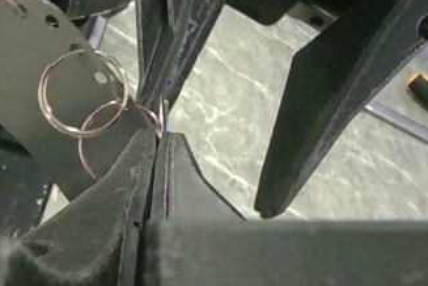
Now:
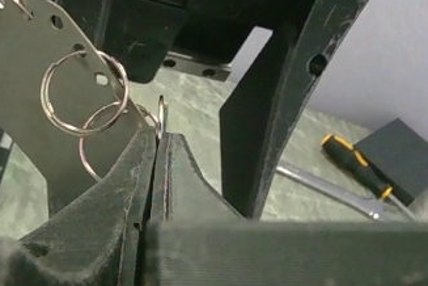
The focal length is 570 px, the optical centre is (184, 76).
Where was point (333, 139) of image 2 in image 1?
[420, 79]
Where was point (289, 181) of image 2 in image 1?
[374, 119]
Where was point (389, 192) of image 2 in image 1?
out of view
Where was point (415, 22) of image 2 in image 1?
out of view
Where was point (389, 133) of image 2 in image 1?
out of view
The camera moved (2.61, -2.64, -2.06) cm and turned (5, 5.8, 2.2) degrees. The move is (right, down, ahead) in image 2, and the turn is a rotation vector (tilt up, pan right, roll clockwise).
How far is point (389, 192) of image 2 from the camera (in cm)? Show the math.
Match in image 1: out of view, so can't triangulate
Depth by eye ~ 70.9 cm
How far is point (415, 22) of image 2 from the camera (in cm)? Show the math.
Match in image 1: out of view, so can't triangulate
Depth by eye ~ 77.8 cm
